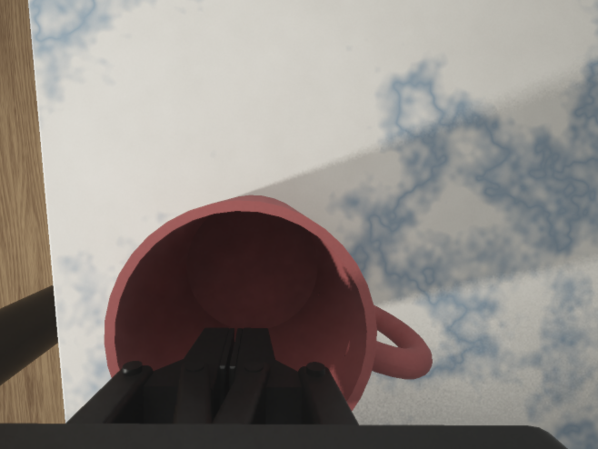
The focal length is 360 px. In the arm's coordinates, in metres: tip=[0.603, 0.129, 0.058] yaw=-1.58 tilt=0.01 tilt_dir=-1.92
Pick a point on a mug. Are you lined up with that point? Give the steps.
Mug: at (256, 292)
Where the gripper would land: (247, 291)
Gap right in the picture ≈ 0.005 m
Gap up in the picture ≈ -0.001 m
Picture right, in the arm's axes = (cos(yaw), sin(yaw)) = (cos(-1.58), sin(-1.58)) = (-0.009, -1.000)
Picture up, in the arm's axes = (-sin(yaw), cos(yaw)) = (1.000, -0.009)
Move = gap right × picture right + gap up × picture up = 0.005 × (-0.009, -1.000) + (-0.001) × (1.000, -0.009) = (-0.001, -0.005) m
Goal = tip + move = (0.603, 0.129) + (-0.001, -0.005) = (0.602, 0.124) m
Length of the move = √((-0.001)² + (-0.005)²) = 0.005 m
Lined up (within 0.02 m)? 0.005 < 0.02, so yes
